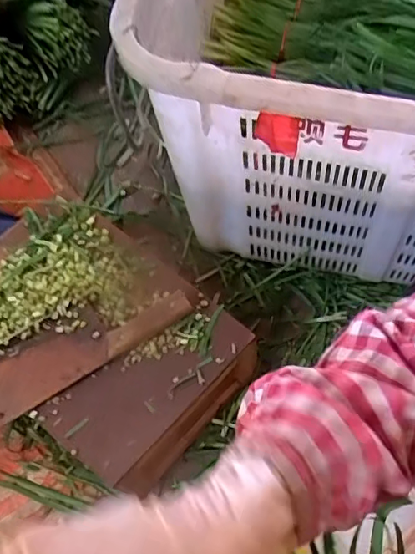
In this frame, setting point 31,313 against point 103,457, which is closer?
point 103,457

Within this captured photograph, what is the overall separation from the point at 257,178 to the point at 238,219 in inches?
3.88

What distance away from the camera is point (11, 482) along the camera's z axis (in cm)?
72.3

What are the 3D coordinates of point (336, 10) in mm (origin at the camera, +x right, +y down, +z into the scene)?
(180, -343, 764)

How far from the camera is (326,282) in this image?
0.822m

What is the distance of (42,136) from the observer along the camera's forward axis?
107.0 cm

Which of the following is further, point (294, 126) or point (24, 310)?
point (24, 310)

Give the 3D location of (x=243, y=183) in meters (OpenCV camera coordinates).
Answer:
(0.051, -0.113, 0.702)

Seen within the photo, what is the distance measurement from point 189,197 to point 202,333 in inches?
8.08

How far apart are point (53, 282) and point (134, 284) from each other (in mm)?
103

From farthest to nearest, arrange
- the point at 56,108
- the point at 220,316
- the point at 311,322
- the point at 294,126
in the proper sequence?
the point at 56,108
the point at 311,322
the point at 220,316
the point at 294,126

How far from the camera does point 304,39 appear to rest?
0.820 metres

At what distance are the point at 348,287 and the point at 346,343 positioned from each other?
0.594m

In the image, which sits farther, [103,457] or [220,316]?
[220,316]

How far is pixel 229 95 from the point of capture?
1.840 ft

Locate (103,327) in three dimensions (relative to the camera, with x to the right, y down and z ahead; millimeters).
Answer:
(-133, 71, 689)

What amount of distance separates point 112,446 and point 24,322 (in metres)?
0.199

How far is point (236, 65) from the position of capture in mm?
806

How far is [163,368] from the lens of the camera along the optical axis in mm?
653

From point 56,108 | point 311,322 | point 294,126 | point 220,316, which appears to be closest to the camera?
point 294,126

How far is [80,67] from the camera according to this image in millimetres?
1039

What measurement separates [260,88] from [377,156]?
0.489 feet

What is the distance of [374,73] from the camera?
0.691 meters
